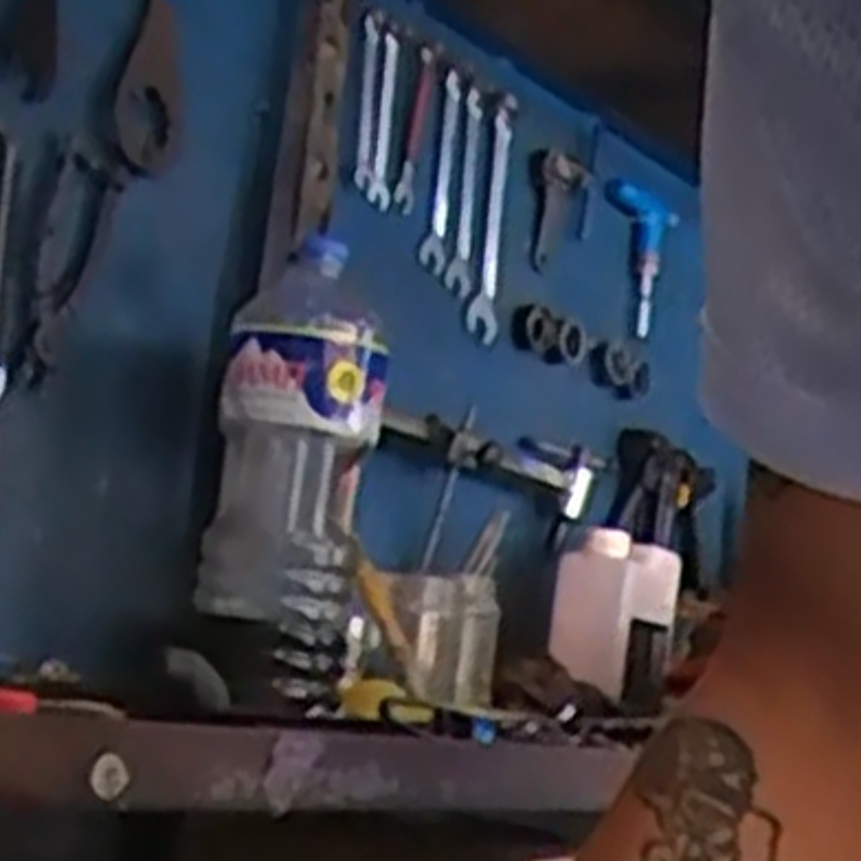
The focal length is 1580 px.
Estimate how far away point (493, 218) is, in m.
1.341
